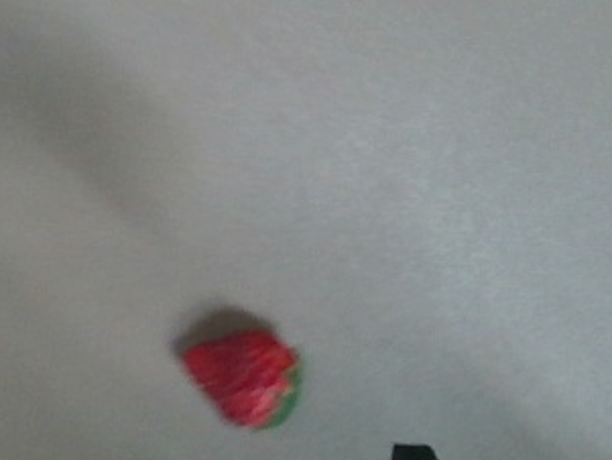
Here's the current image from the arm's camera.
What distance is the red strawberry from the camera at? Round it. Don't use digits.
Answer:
Twenty-six centimetres.
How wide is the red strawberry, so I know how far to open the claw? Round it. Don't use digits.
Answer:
Three centimetres.
